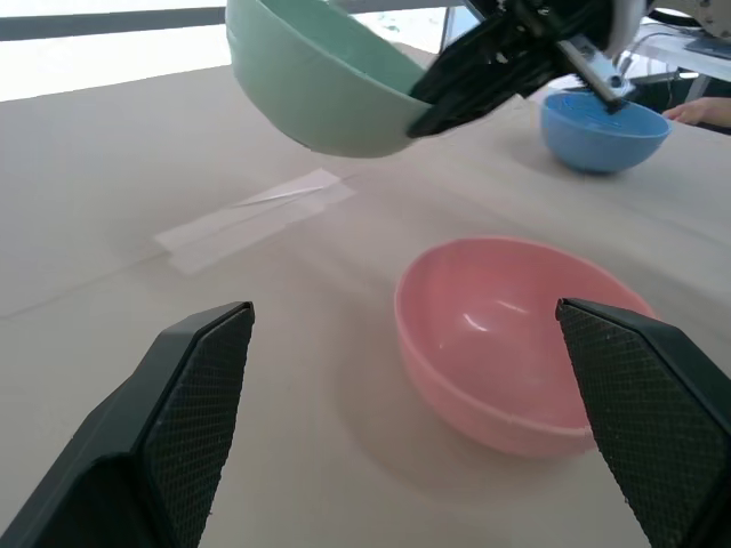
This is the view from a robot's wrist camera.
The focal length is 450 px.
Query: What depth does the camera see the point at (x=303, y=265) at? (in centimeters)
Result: 33.5 cm
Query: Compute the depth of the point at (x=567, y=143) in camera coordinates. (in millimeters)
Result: 489 mm
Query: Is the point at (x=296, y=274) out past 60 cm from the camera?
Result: no
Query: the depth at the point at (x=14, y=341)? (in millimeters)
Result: 264 mm
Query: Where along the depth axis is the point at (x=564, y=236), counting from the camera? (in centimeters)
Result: 39.8 cm
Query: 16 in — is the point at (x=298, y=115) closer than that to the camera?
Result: yes
